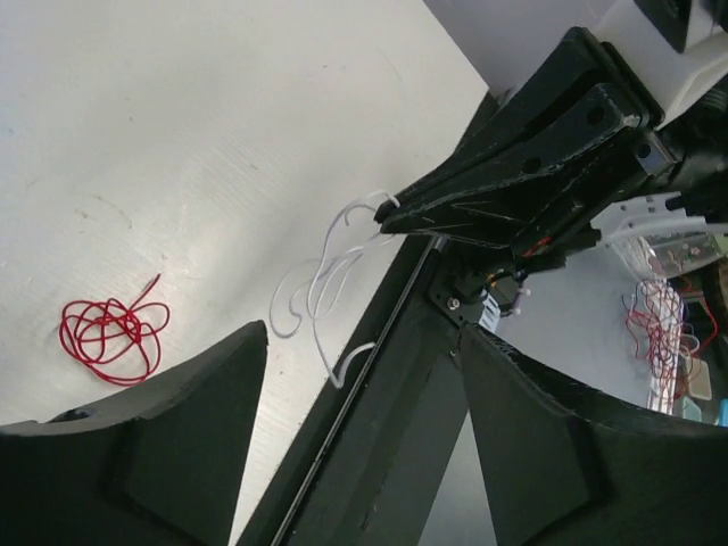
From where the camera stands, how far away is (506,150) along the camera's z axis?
21.6cm

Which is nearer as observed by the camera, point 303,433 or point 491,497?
point 491,497

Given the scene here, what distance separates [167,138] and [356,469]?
32.6 centimetres

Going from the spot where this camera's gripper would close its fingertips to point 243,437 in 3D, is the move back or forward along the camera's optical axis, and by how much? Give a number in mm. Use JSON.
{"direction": "back", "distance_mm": 29}

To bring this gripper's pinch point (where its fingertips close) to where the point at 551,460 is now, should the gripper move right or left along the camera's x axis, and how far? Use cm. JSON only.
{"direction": "right", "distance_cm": 3.3}

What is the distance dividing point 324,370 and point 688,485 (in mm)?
370

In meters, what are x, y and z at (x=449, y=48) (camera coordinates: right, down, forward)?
(0.114, -0.318, 0.609)

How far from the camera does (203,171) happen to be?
0.371 meters

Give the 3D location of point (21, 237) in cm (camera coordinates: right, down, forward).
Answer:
(-22.7, -2.8, 29.0)

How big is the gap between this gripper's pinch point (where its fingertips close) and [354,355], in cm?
28.5

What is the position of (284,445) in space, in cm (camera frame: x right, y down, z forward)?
(-6.8, 13.7, 37.0)

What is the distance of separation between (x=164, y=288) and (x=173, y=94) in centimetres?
16.3

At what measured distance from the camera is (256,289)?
14.98 inches

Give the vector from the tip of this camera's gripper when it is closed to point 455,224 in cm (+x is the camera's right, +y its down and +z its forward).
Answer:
(5.1, -4.8, 10.0)

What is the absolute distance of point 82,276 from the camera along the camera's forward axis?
30.7 centimetres

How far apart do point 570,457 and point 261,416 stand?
328 mm

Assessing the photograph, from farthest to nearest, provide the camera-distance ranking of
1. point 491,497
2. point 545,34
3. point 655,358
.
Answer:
point 655,358
point 545,34
point 491,497

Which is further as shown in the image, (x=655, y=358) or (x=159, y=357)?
(x=655, y=358)

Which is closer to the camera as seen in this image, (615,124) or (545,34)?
(615,124)

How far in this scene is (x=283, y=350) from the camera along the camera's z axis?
0.386m

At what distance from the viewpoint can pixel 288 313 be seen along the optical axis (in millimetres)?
394

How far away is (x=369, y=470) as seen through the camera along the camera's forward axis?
40.8 centimetres

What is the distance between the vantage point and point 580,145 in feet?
0.639

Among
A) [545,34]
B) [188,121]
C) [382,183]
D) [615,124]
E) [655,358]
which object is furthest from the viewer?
[655,358]

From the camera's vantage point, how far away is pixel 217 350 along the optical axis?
0.115 meters

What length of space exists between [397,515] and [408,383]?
122 mm

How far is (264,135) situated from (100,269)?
18.5 centimetres
